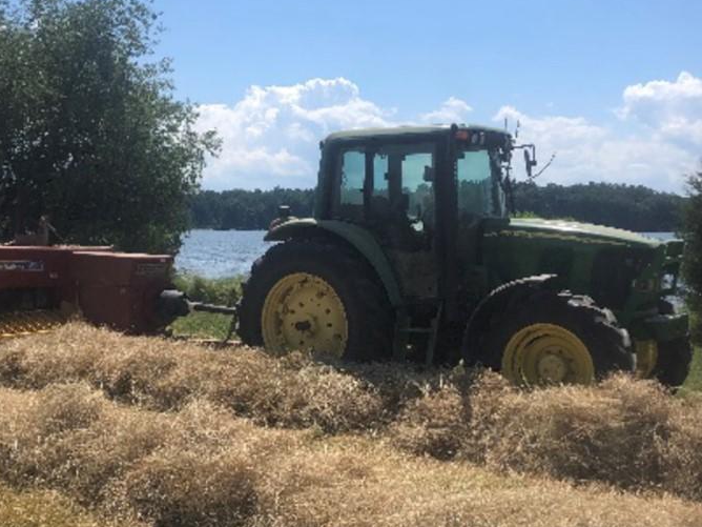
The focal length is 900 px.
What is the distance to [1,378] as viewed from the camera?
280 inches

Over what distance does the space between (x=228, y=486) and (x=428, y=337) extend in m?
3.22

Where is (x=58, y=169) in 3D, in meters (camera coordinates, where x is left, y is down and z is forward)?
(7.46, -2.38, 22.58)

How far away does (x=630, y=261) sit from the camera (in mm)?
6788

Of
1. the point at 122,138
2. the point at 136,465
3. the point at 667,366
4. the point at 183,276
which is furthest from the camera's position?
the point at 122,138

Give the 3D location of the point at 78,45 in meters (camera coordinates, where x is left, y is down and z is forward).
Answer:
(6.89, -5.50, 22.30)

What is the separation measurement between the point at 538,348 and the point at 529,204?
2003mm

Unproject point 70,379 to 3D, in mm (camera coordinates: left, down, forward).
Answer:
(2090, 863, 6685)

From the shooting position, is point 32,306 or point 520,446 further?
point 32,306

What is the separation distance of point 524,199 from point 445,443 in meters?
3.04

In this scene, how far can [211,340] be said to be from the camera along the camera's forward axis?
26.7 feet

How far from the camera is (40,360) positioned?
701 cm

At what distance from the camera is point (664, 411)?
5.15 meters

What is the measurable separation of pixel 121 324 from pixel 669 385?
16.0 feet

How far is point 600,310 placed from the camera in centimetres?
604

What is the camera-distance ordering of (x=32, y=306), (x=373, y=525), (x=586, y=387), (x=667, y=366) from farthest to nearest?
1. (x=32, y=306)
2. (x=667, y=366)
3. (x=586, y=387)
4. (x=373, y=525)

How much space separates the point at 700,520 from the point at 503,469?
1.36 metres

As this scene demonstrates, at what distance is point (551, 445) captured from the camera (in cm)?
505

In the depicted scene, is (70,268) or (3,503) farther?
(70,268)

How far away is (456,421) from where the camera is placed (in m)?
5.50

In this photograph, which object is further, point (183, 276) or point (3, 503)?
point (183, 276)

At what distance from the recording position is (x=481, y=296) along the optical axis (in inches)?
275

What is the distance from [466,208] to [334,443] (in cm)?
252
